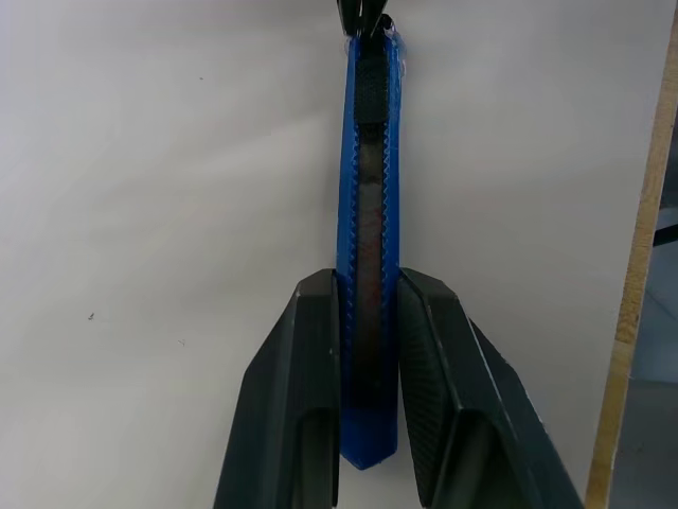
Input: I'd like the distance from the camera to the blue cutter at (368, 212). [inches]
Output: 3.8
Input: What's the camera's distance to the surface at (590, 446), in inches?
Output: 3.3
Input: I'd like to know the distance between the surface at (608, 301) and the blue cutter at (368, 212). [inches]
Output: 2.3
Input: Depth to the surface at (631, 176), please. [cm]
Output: 10.1
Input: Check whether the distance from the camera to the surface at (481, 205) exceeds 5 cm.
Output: yes
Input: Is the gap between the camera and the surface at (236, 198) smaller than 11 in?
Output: yes
